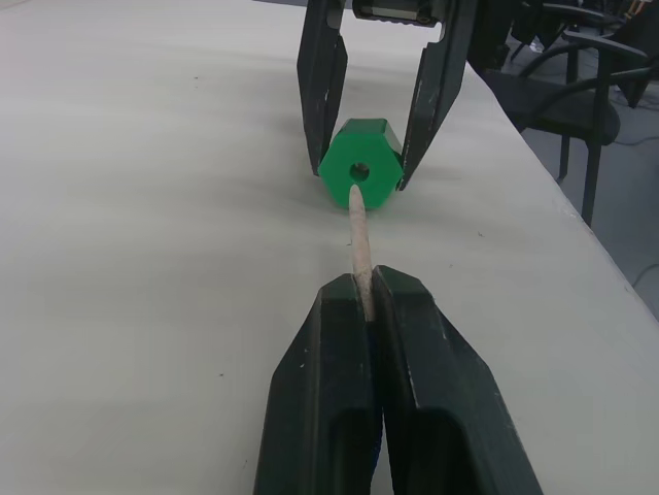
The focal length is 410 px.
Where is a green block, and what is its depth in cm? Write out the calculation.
Position in the image: (362, 157)
Edge pixels: (321, 163), (400, 163)
Apparent size = 400 − 321 = 79 px
Actual size ≈ 2.6 cm
Distance = focal length × actual size ÷ apparent size = 410 × 2.6 ÷ 79 = 13.5 cm
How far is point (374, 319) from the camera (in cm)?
8.2
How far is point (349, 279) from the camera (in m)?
0.09
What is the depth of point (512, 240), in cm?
14.5
